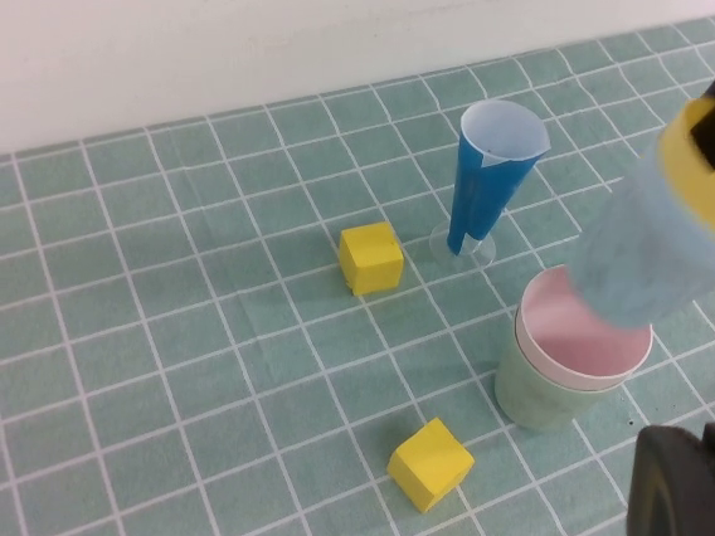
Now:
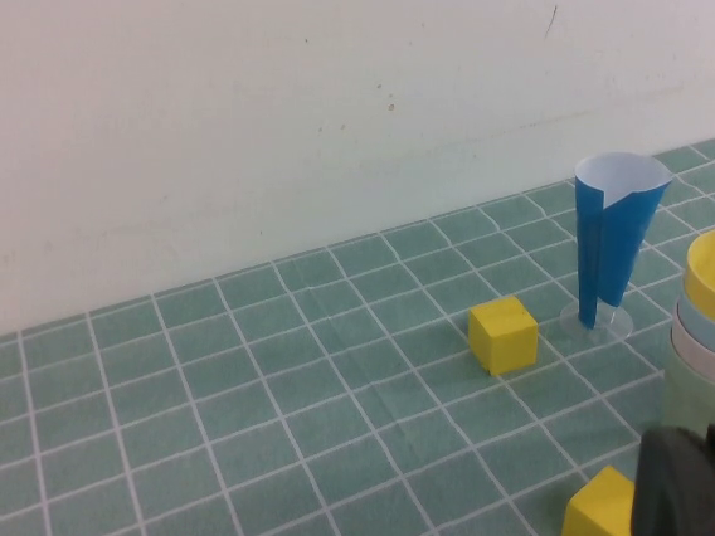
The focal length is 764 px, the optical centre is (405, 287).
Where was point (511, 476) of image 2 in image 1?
[355, 404]
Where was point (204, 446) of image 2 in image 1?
[64, 344]
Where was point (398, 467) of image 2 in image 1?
[252, 386]
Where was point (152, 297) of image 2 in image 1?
[13, 158]
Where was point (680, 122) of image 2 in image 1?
[592, 16]
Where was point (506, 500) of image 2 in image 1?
[346, 427]
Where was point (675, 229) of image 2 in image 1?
[559, 146]
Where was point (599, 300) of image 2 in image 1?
[467, 235]
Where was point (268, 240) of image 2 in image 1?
[144, 106]
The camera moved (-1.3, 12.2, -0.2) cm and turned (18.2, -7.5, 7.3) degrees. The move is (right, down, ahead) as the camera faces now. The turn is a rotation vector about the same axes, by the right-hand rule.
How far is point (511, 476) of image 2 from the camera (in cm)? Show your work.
Match in image 1: (355, 404)
Lens distortion: small
With the camera's turn undone = (355, 404) rotated by (-18.2, 7.5, -7.3) degrees = (490, 674)
Disparity in y = 674 − 476 = 198 px
Pixels from centre = 674 − 287 = 387 px
Depth = (focal length × move down − pixels from centre × move ahead) ÷ disparity = (764 × 12.2 − 387 × (-0.2)) ÷ 198 = (9320.8 − (-77.4)) ÷ 198 = 9398.2 ÷ 198 = 47.5 cm
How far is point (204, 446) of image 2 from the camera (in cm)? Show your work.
Match in image 1: (64, 344)
Lens distortion: small
With the camera's turn undone = (64, 344) rotated by (-18.2, 7.5, -7.3) degrees = (181, 633)
Disparity in y = 633 − 446 = 187 px
Pixels from centre = 633 − 287 = 346 px
Depth = (focal length × move down − pixels from centre × move ahead) ÷ disparity = (764 × 12.2 − 346 × (-0.2)) ÷ 187 = (9320.8 − (-69.2)) ÷ 187 = 9390 ÷ 187 = 50.2 cm
